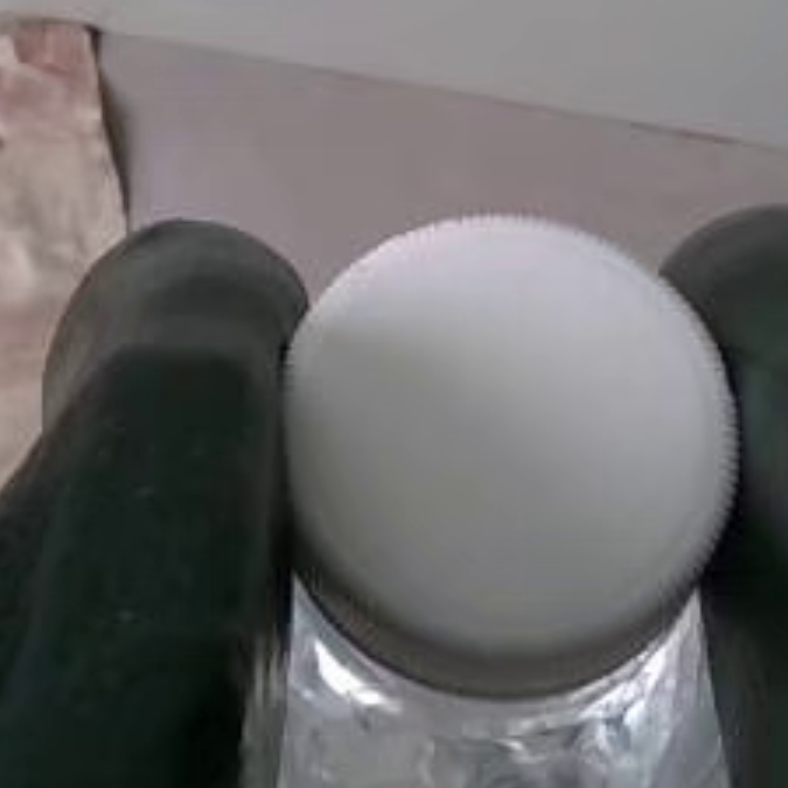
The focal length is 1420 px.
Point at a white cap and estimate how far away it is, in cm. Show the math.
Location: (506, 397)
Edge pixels: (509, 218), (509, 695)
Span in pixels = 695 - 218 = 477 px
Physical span: about 2.7 cm
Distance from the camera = focal length * physical span / span in pixels = 1420 * 2.7 / 477 = 8.0 cm
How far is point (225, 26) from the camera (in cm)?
61.8
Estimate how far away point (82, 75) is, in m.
0.67
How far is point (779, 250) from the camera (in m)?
0.09
